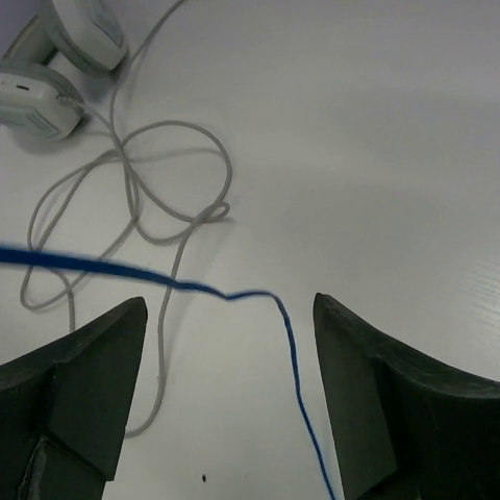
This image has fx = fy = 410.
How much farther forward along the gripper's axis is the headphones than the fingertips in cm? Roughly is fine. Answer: ~30 centimetres
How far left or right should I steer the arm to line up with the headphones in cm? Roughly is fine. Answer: left: 21 centimetres
